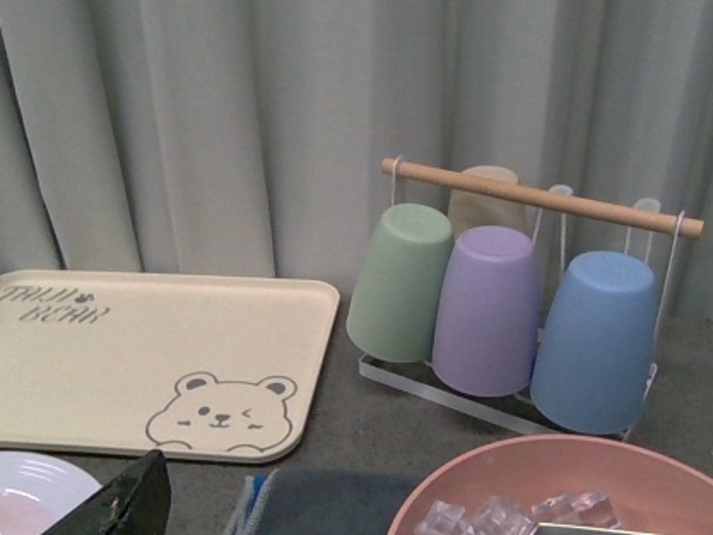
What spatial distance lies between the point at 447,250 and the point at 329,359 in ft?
0.625

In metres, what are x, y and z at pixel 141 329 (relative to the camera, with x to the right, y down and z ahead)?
(-0.209, 0.061, 0.666)

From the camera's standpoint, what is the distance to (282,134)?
0.664 metres

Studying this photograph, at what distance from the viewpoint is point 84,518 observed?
0.265 feet

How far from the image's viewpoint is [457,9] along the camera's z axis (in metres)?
0.617

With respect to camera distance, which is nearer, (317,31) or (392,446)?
(392,446)

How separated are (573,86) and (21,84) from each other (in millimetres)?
503

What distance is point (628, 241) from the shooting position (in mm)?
509

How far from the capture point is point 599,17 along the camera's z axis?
611mm

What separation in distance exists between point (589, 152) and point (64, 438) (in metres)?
0.538

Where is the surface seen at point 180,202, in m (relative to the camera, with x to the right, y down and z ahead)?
(-0.175, -0.064, 0.689)

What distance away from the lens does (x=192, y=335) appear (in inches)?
25.79

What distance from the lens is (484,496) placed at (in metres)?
0.370

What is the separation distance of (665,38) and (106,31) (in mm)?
497

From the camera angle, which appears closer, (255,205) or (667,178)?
(667,178)

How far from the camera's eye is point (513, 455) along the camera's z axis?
0.372 m

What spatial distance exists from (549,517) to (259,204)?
0.439m

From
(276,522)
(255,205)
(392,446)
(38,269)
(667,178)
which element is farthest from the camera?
(38,269)

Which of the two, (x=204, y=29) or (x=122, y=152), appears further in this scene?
(x=122, y=152)

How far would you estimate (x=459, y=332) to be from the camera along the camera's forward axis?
474 millimetres

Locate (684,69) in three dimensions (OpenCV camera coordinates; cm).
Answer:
(28.0, -16.9, 58.0)

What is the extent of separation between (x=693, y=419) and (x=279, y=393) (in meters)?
0.341

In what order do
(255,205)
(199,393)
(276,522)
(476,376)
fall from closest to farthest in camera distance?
(276,522), (476,376), (199,393), (255,205)
